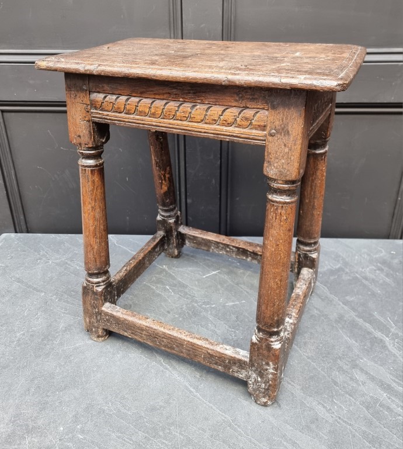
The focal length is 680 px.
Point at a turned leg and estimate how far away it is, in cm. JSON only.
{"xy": [278, 240], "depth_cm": 99.7}
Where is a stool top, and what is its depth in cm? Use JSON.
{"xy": [219, 62], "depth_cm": 101.3}
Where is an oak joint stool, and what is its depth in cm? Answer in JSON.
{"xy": [219, 111], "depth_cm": 96.7}
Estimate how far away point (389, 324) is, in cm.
126.8
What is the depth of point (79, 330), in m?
1.240
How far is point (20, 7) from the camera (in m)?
1.412
